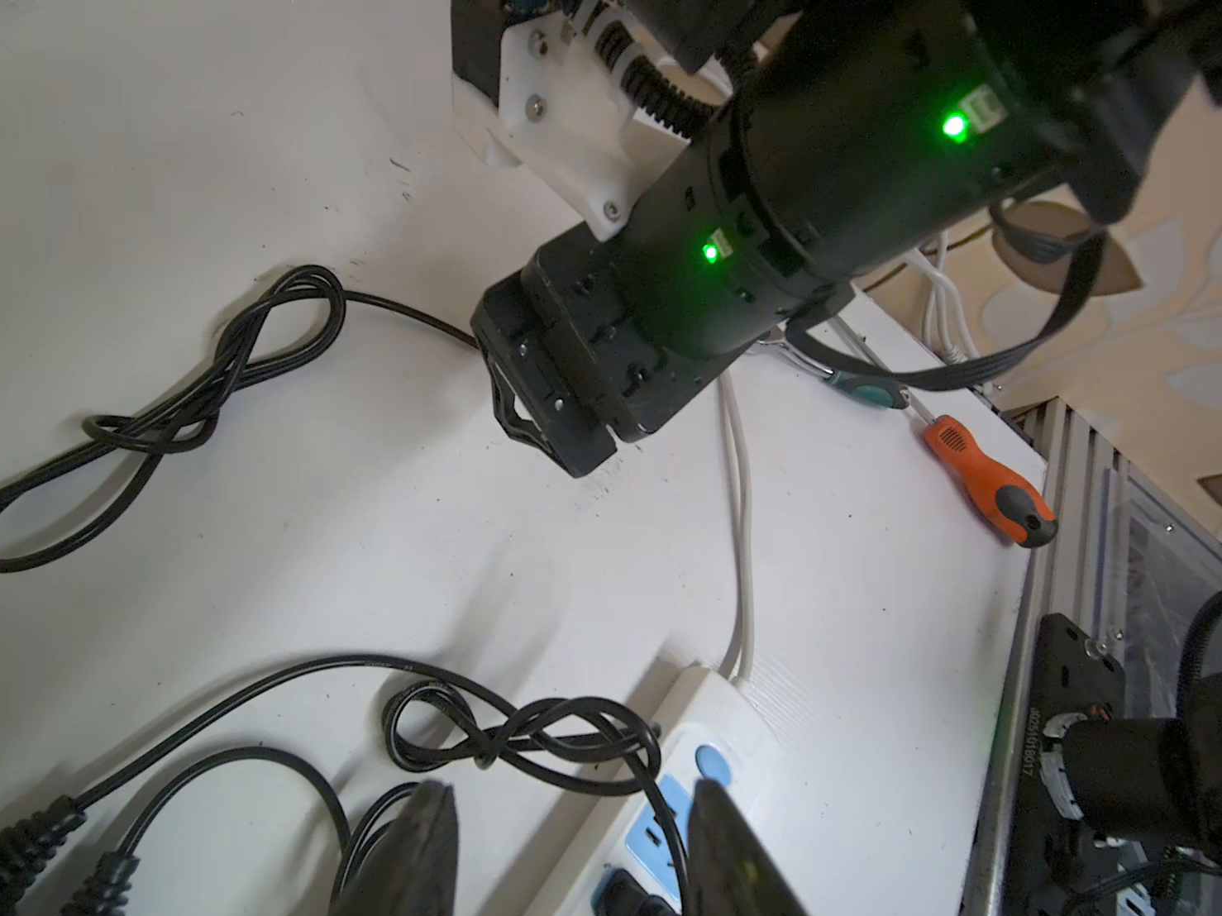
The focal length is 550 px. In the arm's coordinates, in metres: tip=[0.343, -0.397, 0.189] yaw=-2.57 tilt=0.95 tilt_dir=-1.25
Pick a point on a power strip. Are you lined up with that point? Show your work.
Power strip: pixel (720, 746)
Spot straight below the gripper: (440, 787)
Error right in the image ≈ 0.122 m
Error up in the image ≈ 0.016 m
Image right, in the arm's axes = (cos(yaw), sin(yaw)) = (cos(-2.57), sin(-2.57)) = (-0.841, -0.541)
Image up, in the arm's axes = (-sin(yaw), cos(yaw)) = (0.541, -0.841)
Move = error right × image right + error up × image up = 0.122 × (-0.841, -0.541) + 0.016 × (0.541, -0.841) = (-0.094, -0.079) m
New position = tip + move = (0.343, -0.397) + (-0.094, -0.079) = (0.249, -0.476) m
Distance to move = √((-0.094)² + (-0.079)²) = 0.123 m
Lined up (within 0.02 m)? 0.123 ≥ 0.02, so no
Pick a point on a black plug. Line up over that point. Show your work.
Black plug: pixel (637, 914)
Spot straight below the gripper: (440, 787)
Error right in the image ≈ 0.068 m
Error up in the image ≈ -0.038 m
Image right, in the arm's axes = (cos(yaw), sin(yaw)) = (cos(-2.57), sin(-2.57)) = (-0.841, -0.541)
Image up, in the arm's axes = (-sin(yaw), cos(yaw)) = (0.541, -0.841)
Move = error right × image right + error up × image up = 0.068 × (-0.841, -0.541) + (-0.038) × (0.541, -0.841) = (-0.078, -0.005) m
New position = tip + move = (0.343, -0.397) + (-0.078, -0.005) = (0.265, -0.402) m
Distance to move = √((-0.078)² + (-0.005)²) = 0.078 m
Lined up to begin with (within 0.02 m)? 0.078 ≥ 0.02, so no
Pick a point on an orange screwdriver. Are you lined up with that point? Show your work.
Orange screwdriver: pixel (1007, 501)
Spot straight below the gripper: (440, 787)
Error right in the image ≈ 0.373 m
Error up in the image ≈ 0.167 m
Image right, in the arm's axes = (cos(yaw), sin(yaw)) = (cos(-2.57), sin(-2.57)) = (-0.841, -0.541)
Image up, in the arm's axes = (-sin(yaw), cos(yaw)) = (0.541, -0.841)
Move = error right × image right + error up × image up = 0.373 × (-0.841, -0.541) + 0.167 × (0.541, -0.841) = (-0.223, -0.342) m
New position = tip + move = (0.343, -0.397) + (-0.223, -0.342) = (0.120, -0.739) m
Distance to move = √((-0.223)² + (-0.342)²) = 0.408 m
Lined up (within 0.02 m)? 0.408 ≥ 0.02, so no
